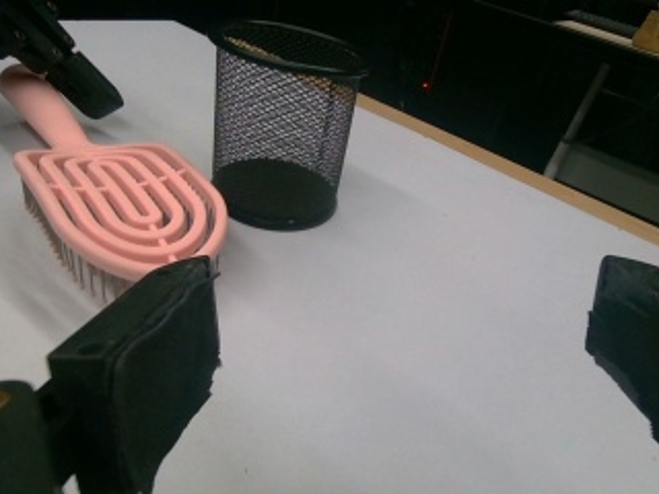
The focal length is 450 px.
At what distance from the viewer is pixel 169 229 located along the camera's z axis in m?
0.205

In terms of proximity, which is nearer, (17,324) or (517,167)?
(17,324)

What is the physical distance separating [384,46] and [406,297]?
4.865ft

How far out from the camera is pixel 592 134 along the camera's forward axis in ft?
4.998

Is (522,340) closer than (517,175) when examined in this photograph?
Yes

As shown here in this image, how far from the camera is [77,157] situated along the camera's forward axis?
0.788 feet

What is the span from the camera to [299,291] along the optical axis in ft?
0.770

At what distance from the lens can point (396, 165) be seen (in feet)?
1.253

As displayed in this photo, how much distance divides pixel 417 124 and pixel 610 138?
134.8 cm

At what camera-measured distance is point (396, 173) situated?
36.9 cm

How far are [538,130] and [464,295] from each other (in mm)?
1576

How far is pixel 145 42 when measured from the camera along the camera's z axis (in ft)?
1.699

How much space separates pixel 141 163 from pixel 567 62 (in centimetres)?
162.7

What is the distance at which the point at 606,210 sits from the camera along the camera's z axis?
439 millimetres

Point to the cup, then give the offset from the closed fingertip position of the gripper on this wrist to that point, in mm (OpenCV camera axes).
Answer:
(285, 124), offset (-41, -70, 124)

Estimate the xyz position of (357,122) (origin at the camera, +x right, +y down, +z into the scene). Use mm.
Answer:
(29, -125, 450)

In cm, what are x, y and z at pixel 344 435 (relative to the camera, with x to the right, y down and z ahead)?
(0.6, 7.3, 17.3)

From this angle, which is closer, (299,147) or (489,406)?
(489,406)

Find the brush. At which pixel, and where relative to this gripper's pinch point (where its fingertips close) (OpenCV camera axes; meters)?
(120, 202), offset (-0.114, -0.027, 0.103)
